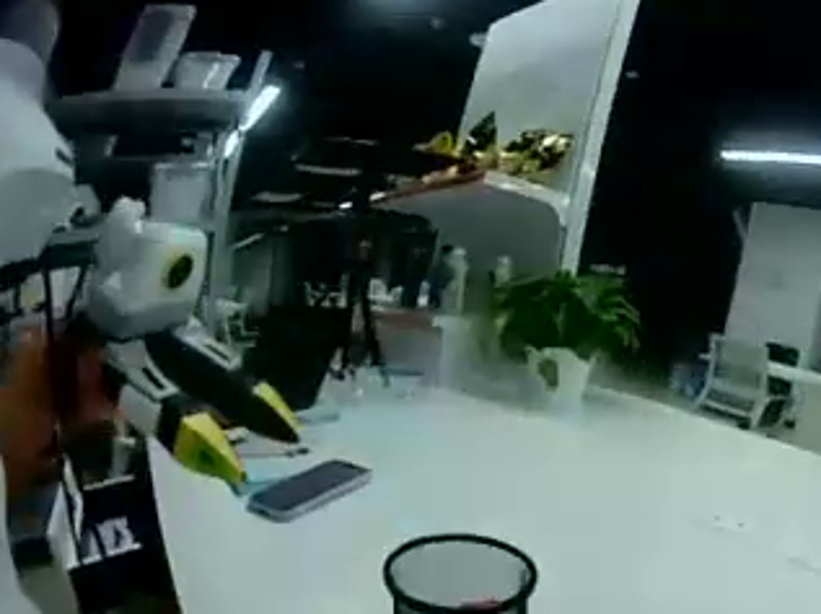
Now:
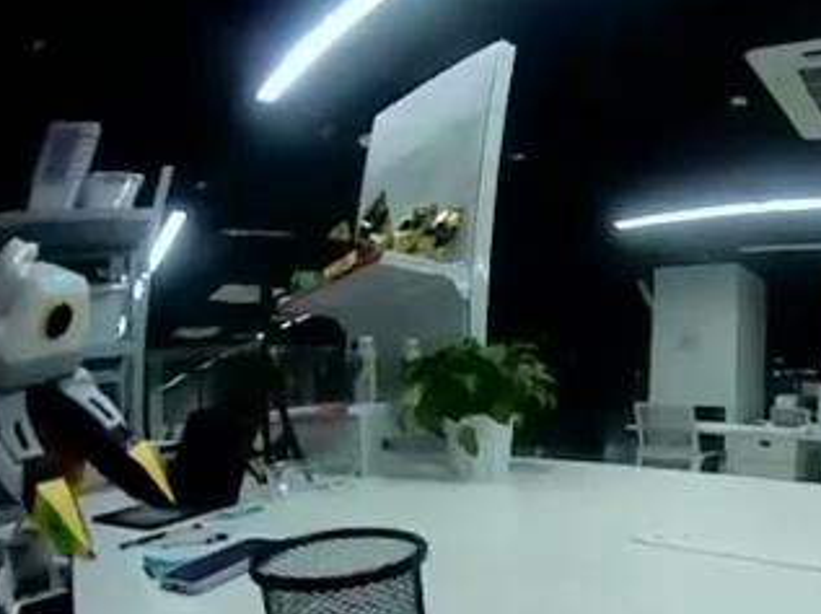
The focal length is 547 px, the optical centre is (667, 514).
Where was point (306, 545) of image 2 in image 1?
[427, 547]
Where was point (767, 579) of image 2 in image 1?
[804, 588]
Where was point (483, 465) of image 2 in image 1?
[559, 397]
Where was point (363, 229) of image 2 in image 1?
[468, 144]
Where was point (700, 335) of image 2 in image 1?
[787, 276]
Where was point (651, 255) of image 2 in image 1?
[752, 189]
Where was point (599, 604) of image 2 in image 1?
[656, 591]
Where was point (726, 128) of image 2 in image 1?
out of view
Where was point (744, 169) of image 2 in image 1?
out of view
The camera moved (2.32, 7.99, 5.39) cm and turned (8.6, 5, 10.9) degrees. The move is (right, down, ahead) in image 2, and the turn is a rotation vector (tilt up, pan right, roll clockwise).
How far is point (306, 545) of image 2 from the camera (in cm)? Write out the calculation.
Same point in image 1: (427, 547)
Lens distortion: too large to triangulate
Estimated depth ≈ 24.1 cm
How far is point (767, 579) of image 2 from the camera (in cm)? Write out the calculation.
Same point in image 1: (804, 588)
Lens distortion: small
With the camera's turn undone = (804, 588) rotated by (-8.6, -5, -10.9) degrees = (777, 648)
Shift in y = 648 − 579 = 69 px
Pixels from centre = 648 − 514 = 134 px
Depth = (focal length × move down − pixels from centre × move ahead) ÷ shift = (547 × 7.99 − 134 × 5.39) ÷ 69 = (4370.53 − 722.26) ÷ 69 = 3648.27 ÷ 69 = 52.9 cm
